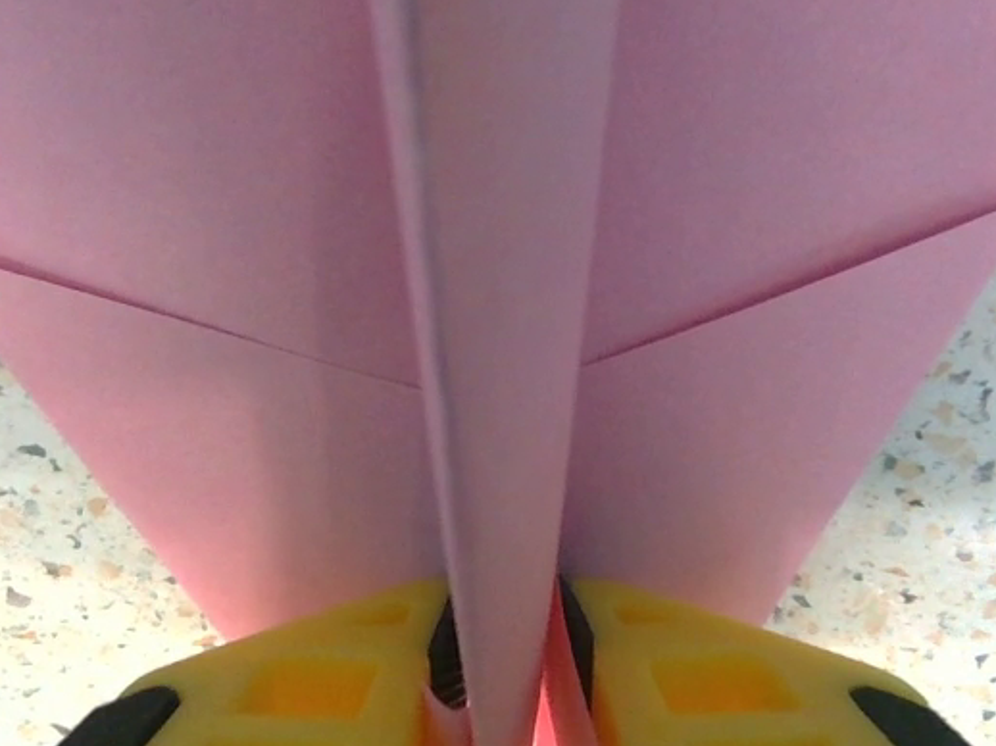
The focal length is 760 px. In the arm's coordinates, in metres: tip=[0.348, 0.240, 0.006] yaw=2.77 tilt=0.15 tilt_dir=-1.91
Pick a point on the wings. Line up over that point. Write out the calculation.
Wings: at (783, 150)
Going straight down, the gripper lands at: (508, 610)
Offset right in the image ≈ 0.027 m
Offset up in the image ≈ 0.055 m
Image right, in the arm's axes = (cos(yaw), sin(yaw)) = (cos(2.77), sin(2.77)) = (-0.932, 0.363)
Image up, in the arm's axes = (-sin(yaw), cos(yaw)) = (-0.363, -0.932)
Move = offset right × image right + offset up × image up = 0.027 × (-0.932, 0.363) + 0.055 × (-0.363, -0.932) = (-0.045, -0.041) m
New position = tip + move = (0.348, 0.240) + (-0.045, -0.041) = (0.303, 0.199) m
Length of the move = √((-0.045)² + (-0.041)²) = 0.061 m
Lined up before moving (within 0.02 m)? 0.061 ≥ 0.02, so no
